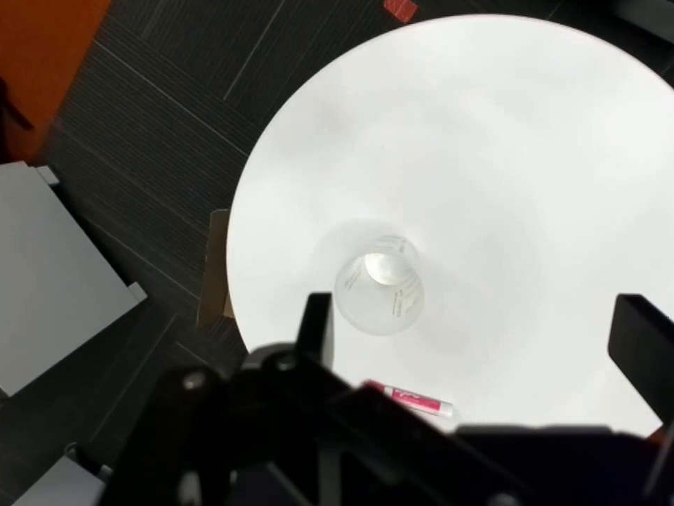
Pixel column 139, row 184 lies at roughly 1.5 m from the camera.
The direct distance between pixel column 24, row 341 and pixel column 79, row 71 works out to 0.7 m.
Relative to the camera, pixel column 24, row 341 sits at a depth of 1.2 m.
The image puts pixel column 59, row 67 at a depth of 1.4 m.
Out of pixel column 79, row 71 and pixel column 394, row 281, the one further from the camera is pixel column 79, row 71.
